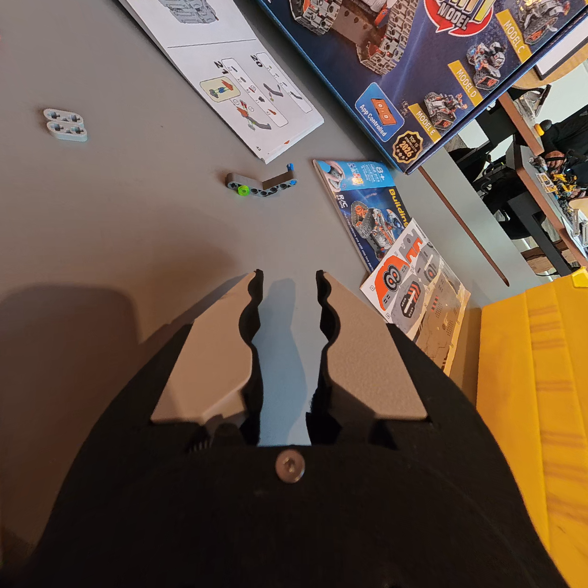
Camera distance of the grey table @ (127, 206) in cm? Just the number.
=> 13.6
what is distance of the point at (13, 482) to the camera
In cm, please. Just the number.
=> 8.6
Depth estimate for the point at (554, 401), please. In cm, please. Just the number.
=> 20.5
